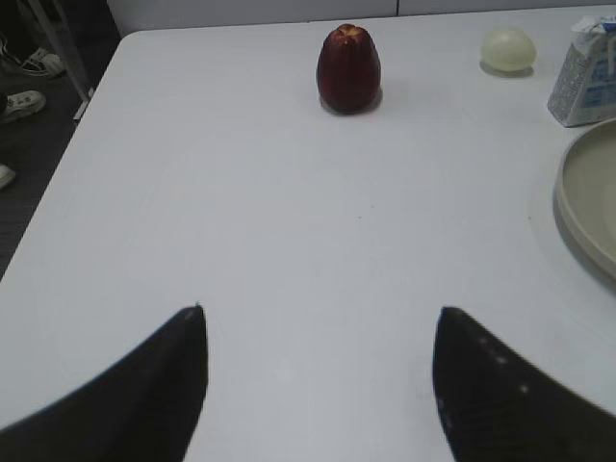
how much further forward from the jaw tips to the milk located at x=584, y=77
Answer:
about 330 mm
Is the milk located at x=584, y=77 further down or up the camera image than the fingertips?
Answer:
up
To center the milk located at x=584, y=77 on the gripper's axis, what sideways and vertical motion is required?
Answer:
right 234 mm; up 39 mm
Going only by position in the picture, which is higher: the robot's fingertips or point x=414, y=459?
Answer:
the robot's fingertips
